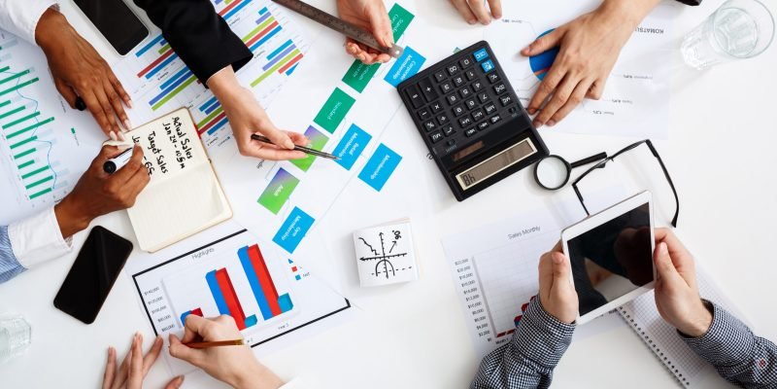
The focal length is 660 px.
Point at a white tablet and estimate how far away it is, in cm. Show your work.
Location: (612, 256)
Opposite edges: (585, 322), (637, 194)
Size in the image = √((637 - 585)² + (322 - 194)²) = 138 px
Physical size ≈ 18.7 cm
Distance = focal length × physical size / size in the image = 660 × 18.7 / 138 = 89.4 cm
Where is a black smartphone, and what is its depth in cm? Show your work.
Location: (92, 274)
Opposite edges: (70, 315), (115, 233)
Size in the image = √((115 - 70)² + (315 - 233)²) = 94 px
Physical size ≈ 14.0 cm
Distance = focal length × physical size / size in the image = 660 × 14.0 / 94 = 98.3 cm
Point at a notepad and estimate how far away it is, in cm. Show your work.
Location: (175, 184)
Opposite edges: (174, 111), (177, 241)
Size in the image = √((177 - 174)² + (241 - 111)²) = 130 px
Physical size ≈ 19.6 cm
Distance = focal length × physical size / size in the image = 660 × 19.6 / 130 = 99.5 cm
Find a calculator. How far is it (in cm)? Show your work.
Location: (471, 121)
Opposite edges: (438, 62), (506, 177)
Size in the image = √((506 - 438)² + (177 - 62)²) = 134 px
Physical size ≈ 19.6 cm
Distance = focal length × physical size / size in the image = 660 × 19.6 / 134 = 96.5 cm
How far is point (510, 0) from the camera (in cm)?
100.3
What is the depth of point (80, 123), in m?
1.011
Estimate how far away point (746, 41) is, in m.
0.976
